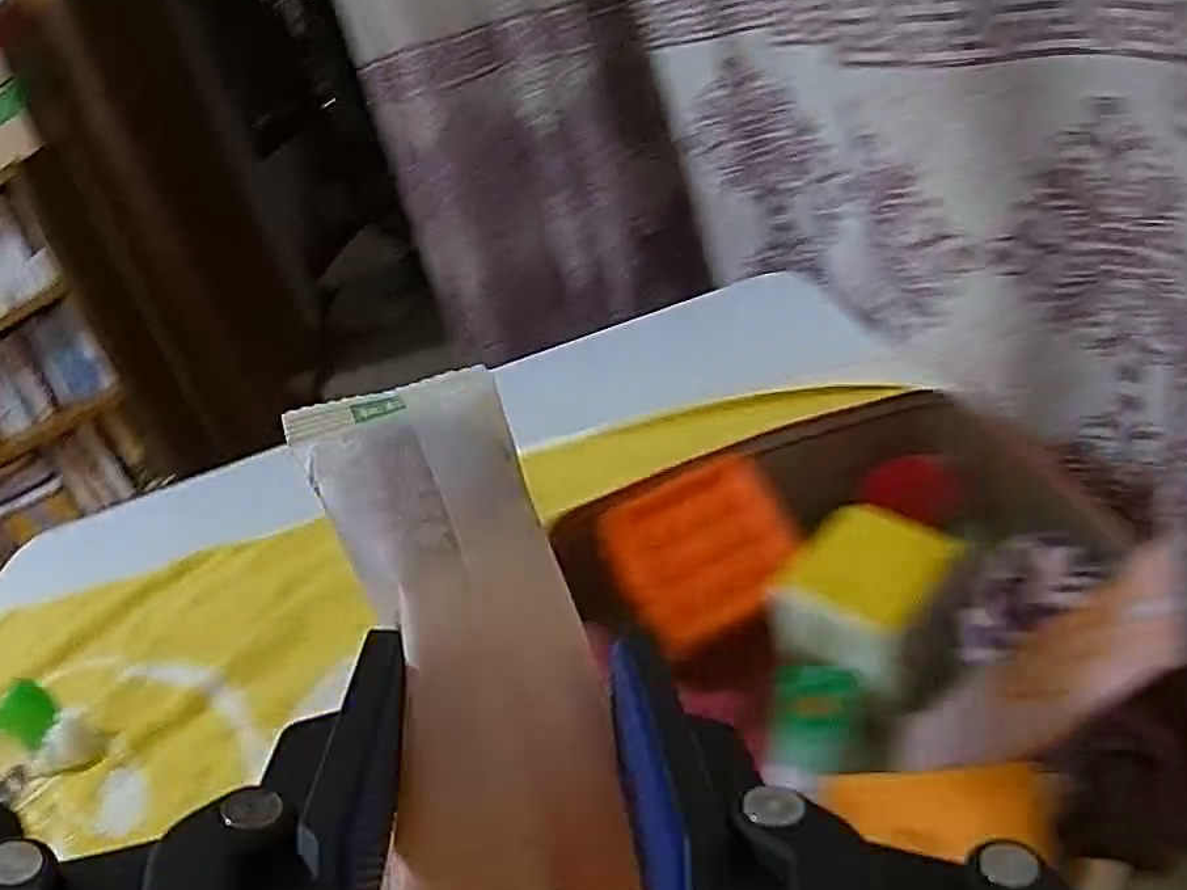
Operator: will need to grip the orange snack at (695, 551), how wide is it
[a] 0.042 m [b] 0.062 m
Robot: [b] 0.062 m
